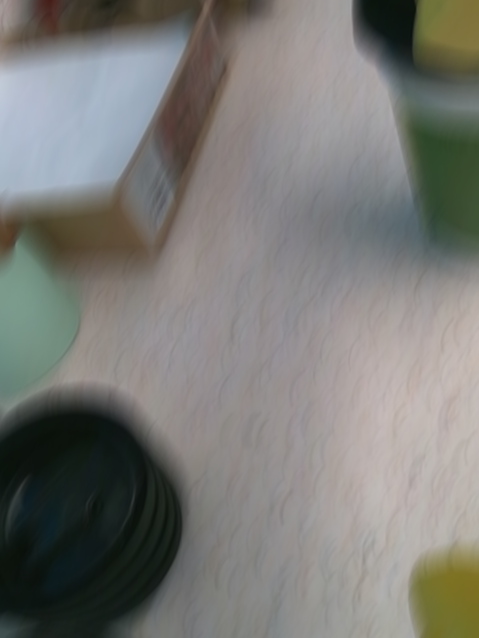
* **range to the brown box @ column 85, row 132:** 0.413 m
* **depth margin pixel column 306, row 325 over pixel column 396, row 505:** 0.063 m
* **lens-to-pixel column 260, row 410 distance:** 0.269 m
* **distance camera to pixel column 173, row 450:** 0.272 m
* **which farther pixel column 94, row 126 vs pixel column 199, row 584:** pixel column 94, row 126
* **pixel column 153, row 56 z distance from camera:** 0.435 m
